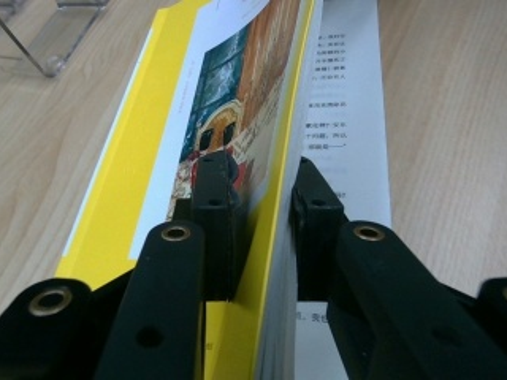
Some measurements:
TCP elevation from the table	0.047m
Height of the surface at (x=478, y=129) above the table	0.000m
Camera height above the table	0.148m
